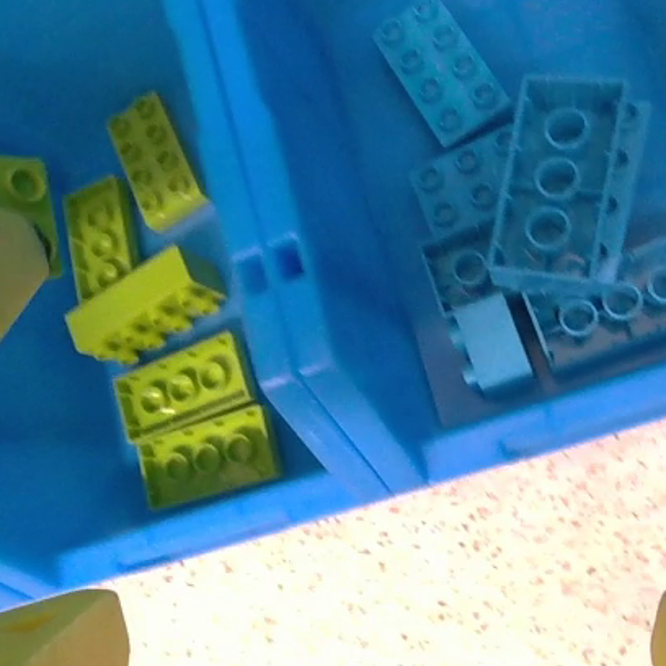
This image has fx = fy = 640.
**Question:** If you reflected this image in a mirror held along its side edge, would the reflection show the yellow-green lego at (x=167, y=190) to the left or right of the studs-up blue brick at (x=435, y=62)?
**Answer:** right

**Question:** If the robot clears objects from left to right in the image, which does it pick first, the studs-up blue brick at (x=435, y=62) or the yellow-green lego at (x=167, y=190)?
**Answer:** the yellow-green lego

**Question:** In OpenGL-style texture coordinates with v = 0 at the bottom of the image, which has the greater v, the studs-up blue brick at (x=435, y=62) or the yellow-green lego at (x=167, y=190)?
**Answer:** the studs-up blue brick

**Question:** Sorting the yellow-green lego at (x=167, y=190) and the studs-up blue brick at (x=435, y=62) by pixel row counted from the top, largest first, which ends up first in the list: the yellow-green lego at (x=167, y=190) or the studs-up blue brick at (x=435, y=62)?
**Answer:** the yellow-green lego

